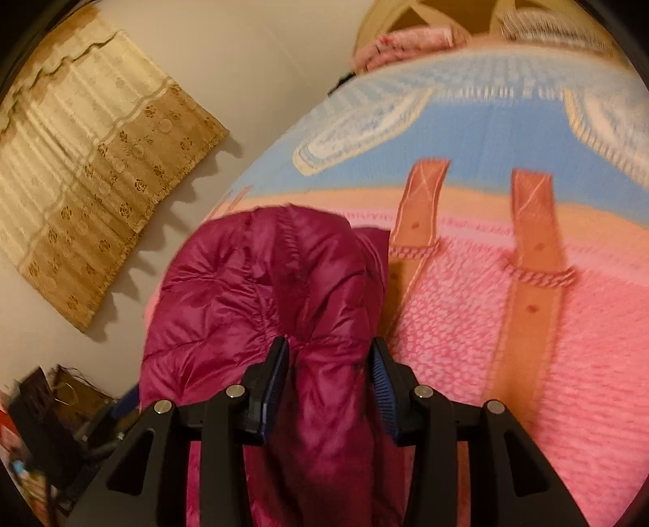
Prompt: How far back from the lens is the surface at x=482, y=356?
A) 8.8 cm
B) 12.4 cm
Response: B

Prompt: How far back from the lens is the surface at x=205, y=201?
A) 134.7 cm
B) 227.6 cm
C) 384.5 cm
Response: A

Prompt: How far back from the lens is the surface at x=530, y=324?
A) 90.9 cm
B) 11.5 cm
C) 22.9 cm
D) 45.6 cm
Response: B

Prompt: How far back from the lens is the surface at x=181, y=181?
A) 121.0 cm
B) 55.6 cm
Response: A

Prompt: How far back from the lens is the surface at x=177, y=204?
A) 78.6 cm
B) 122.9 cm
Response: B

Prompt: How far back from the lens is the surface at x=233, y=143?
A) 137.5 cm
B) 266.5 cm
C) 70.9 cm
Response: A

